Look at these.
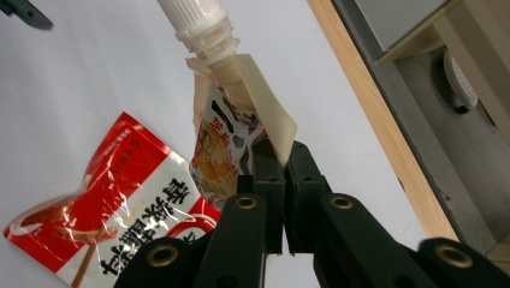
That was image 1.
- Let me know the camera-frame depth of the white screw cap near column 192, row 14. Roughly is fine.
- The white screw cap near column 192, row 14 sits about 8 cm away.
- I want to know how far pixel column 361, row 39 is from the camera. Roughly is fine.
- I'd say 151 cm.
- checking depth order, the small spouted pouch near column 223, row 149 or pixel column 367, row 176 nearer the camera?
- The small spouted pouch near column 223, row 149, I think.
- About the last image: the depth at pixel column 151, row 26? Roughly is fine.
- I'd say 35 cm.
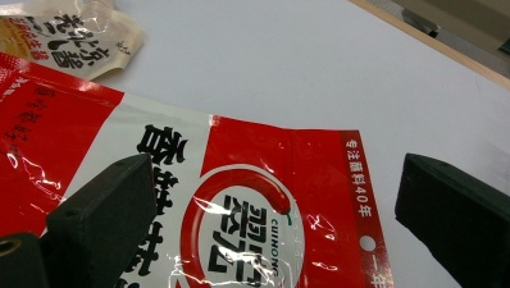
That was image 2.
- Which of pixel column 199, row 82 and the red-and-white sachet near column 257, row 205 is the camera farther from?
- The farther one is pixel column 199, row 82.
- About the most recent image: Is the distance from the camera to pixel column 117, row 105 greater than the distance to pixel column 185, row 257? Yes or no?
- yes
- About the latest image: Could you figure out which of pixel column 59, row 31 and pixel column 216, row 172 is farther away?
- Farther: pixel column 59, row 31
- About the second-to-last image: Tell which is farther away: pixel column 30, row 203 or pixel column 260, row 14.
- Looks like pixel column 260, row 14.
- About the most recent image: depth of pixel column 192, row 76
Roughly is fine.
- 21 cm.
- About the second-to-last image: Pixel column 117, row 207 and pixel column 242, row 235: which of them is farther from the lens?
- Pixel column 117, row 207.
